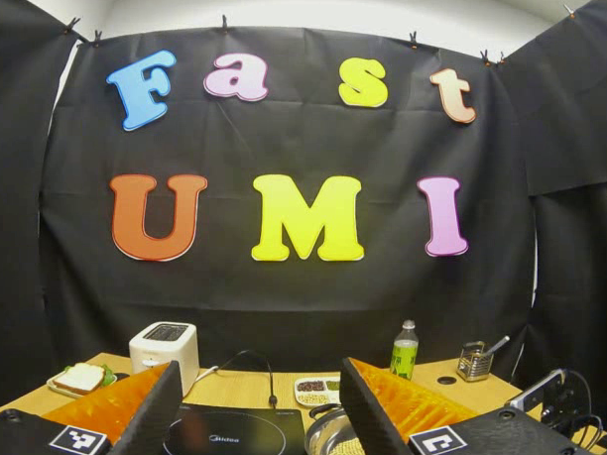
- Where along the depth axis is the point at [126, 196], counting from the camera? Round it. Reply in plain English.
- 0.86 m.
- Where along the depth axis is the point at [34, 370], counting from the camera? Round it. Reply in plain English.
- 0.61 m.
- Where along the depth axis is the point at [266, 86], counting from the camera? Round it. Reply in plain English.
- 0.99 m.
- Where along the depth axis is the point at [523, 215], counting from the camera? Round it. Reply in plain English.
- 0.96 m.
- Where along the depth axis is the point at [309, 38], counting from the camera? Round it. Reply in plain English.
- 1.05 m.
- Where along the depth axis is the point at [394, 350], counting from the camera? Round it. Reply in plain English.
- 0.67 m.
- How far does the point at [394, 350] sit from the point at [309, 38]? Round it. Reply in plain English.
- 1.25 m
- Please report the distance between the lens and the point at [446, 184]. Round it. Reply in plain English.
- 1.00 m or so.
